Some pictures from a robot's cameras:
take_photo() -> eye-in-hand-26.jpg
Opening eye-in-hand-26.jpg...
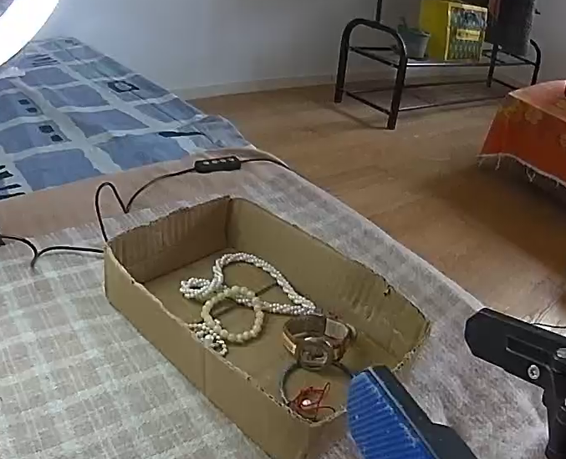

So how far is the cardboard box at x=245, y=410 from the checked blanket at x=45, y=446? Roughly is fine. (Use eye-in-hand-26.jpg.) 15 centimeters
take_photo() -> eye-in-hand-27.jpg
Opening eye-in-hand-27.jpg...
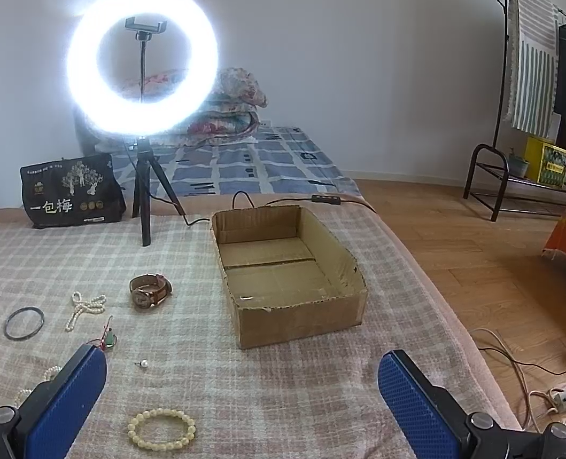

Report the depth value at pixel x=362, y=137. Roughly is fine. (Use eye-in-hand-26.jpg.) 189 centimeters
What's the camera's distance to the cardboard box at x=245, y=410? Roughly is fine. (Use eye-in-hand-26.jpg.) 35 centimeters
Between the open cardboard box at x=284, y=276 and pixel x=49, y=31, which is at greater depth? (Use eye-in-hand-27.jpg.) Pixel x=49, y=31
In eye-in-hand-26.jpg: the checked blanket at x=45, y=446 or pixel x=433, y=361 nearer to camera The checked blanket at x=45, y=446
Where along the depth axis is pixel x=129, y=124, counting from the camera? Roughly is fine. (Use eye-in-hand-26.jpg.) 90 centimeters
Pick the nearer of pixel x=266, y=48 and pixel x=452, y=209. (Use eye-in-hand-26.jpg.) Pixel x=452, y=209
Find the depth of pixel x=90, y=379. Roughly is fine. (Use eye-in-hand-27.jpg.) 8 centimeters
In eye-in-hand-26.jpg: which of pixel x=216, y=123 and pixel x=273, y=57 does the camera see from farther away Pixel x=273, y=57
